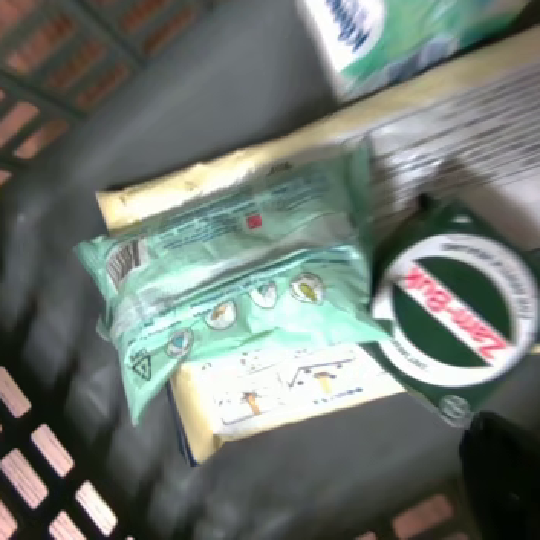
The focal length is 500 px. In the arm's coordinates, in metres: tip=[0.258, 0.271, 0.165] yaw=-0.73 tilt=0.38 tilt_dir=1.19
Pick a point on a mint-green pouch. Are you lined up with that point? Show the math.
Mint-green pouch: pixel (234, 277)
Spot straight below the gripper: (245, 336)
Error right in the image ≈ -0.004 m
Error up in the image ≈ 0.022 m
Image right, in the arm's axes = (cos(yaw), sin(yaw)) = (cos(-0.73), sin(-0.73)) = (0.745, -0.667)
Image up, in the arm's axes = (-sin(yaw), cos(yaw)) = (0.667, 0.745)
Move = error right × image right + error up × image up = -0.004 × (0.745, -0.667) + 0.022 × (0.667, 0.745) = (0.012, 0.019) m
New position = tip + move = (0.258, 0.271) + (0.012, 0.019) = (0.270, 0.290) m
Length of the move = √(0.012² + 0.019²) = 0.022 m
Lined up (within 0.02 m)? 0.022 ≥ 0.02, so no
